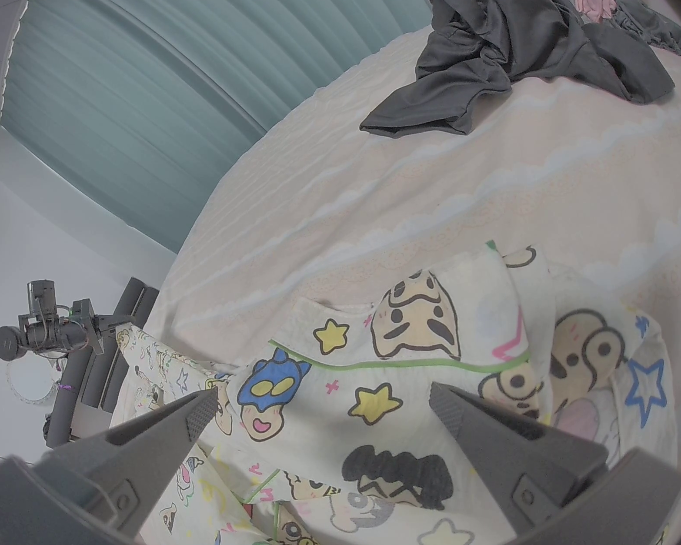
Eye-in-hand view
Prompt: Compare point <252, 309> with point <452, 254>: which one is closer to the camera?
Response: point <452, 254>

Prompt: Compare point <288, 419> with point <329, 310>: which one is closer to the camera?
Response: point <288, 419>

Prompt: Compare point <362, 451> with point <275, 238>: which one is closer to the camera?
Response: point <362, 451>

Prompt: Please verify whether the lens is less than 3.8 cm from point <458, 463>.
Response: no

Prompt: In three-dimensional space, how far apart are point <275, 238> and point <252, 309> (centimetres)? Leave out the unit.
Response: 9.7

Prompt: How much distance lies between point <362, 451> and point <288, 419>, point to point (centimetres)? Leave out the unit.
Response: 4.3

